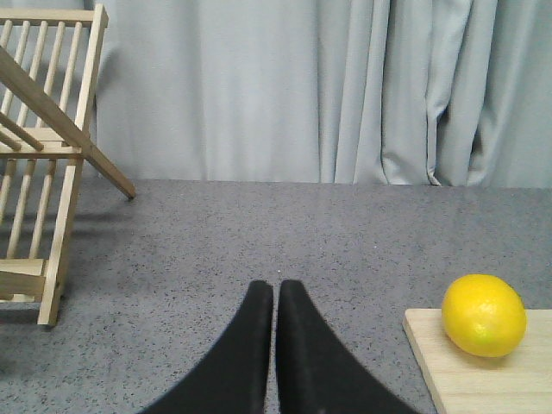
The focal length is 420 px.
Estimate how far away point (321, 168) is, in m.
0.733
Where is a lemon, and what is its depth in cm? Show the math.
Location: (484, 310)
Endpoints: (484, 274), (484, 356)
Size in pixels = 356 - 274 = 82 px
Actual size ~ 6.8 cm
Depth = focal length * actual size / size in pixels = 420 * 6.8 / 82 = 34.8 cm
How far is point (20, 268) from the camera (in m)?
0.428
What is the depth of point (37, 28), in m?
0.571
